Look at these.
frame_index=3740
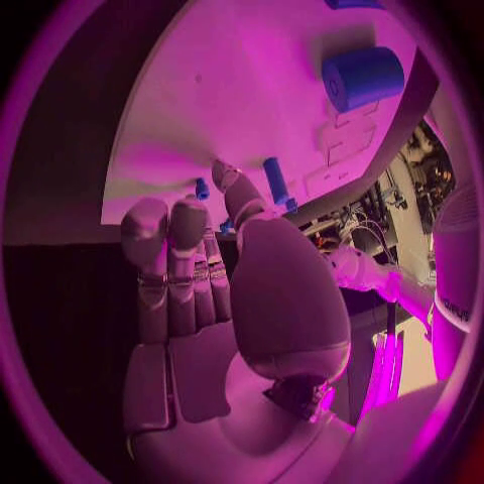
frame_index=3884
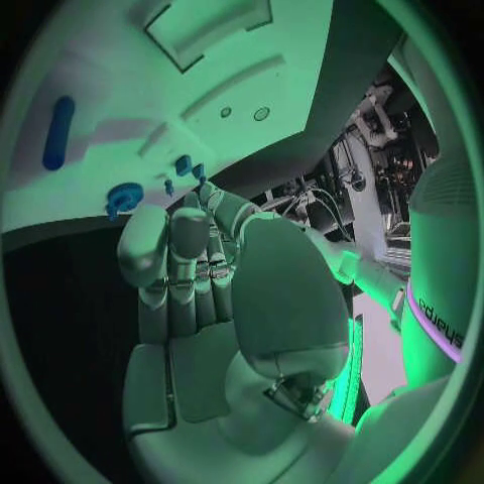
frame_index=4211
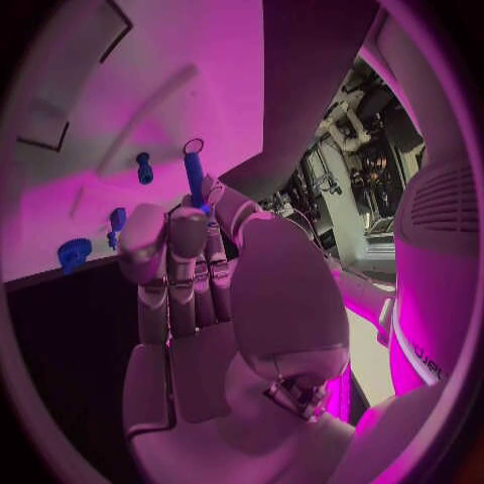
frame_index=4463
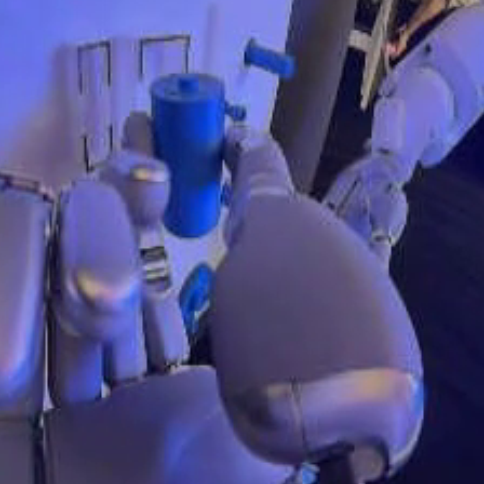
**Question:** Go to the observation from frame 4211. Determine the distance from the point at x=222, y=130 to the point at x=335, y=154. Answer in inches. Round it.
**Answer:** 125

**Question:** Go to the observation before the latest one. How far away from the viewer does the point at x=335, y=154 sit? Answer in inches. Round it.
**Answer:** 86

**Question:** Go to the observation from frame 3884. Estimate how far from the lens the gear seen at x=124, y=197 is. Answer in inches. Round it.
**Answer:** 7

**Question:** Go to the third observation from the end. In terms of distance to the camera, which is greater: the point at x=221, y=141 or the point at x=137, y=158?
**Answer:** point at x=221, y=141

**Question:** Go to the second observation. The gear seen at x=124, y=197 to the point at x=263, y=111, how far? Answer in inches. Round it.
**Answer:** 9

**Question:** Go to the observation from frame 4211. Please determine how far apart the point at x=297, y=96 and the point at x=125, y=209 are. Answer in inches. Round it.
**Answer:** 10

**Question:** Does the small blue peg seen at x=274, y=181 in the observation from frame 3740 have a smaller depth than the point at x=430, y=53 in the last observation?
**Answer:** Yes

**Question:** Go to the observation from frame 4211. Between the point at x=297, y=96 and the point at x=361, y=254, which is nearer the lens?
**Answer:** point at x=297, y=96

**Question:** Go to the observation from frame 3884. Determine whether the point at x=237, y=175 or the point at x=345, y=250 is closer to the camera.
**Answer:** point at x=237, y=175

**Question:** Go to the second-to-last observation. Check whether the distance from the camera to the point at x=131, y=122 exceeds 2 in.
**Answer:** Yes

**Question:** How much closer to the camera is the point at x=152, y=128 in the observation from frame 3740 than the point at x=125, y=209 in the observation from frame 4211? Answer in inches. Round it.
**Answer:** 3

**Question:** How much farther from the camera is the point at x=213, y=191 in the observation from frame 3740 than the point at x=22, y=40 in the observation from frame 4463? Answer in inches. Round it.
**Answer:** 3

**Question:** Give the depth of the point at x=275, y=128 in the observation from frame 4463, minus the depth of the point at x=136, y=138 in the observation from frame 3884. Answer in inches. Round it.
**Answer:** 11

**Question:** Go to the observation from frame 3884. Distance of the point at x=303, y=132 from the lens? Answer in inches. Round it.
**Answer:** 9

